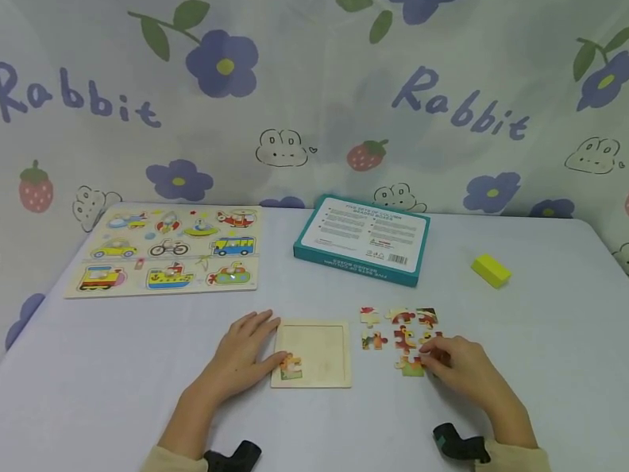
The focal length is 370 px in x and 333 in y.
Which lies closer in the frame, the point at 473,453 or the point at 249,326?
the point at 473,453

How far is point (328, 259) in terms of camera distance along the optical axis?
2.097 ft

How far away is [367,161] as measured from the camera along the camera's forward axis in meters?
0.674

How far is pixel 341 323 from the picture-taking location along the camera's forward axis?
0.574 m

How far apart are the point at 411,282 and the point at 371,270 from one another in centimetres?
7.1

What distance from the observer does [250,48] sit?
526 millimetres

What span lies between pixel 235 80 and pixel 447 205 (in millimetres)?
484

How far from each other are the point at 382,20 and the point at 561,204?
2.037 feet

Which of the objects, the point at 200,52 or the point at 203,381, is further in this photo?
the point at 200,52

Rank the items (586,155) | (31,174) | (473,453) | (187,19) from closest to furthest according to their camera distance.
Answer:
(473,453)
(187,19)
(31,174)
(586,155)

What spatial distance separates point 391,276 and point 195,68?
470 millimetres

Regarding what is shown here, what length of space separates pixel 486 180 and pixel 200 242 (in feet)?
1.846

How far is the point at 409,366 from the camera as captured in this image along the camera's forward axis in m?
0.523

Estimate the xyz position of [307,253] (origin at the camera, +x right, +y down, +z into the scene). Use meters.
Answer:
(-0.011, 0.033, 0.647)

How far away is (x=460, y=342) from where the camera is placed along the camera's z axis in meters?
0.477

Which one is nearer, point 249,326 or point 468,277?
point 249,326

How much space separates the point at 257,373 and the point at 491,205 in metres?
0.583

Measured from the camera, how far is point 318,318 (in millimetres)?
580

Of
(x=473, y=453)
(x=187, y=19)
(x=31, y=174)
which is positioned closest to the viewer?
(x=473, y=453)

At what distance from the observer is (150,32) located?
49.8cm

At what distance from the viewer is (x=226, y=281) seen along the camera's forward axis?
24.57 inches

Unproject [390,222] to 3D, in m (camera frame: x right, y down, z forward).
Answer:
(0.145, -0.028, 0.693)

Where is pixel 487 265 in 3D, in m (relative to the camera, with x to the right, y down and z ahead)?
(0.297, 0.056, 0.615)
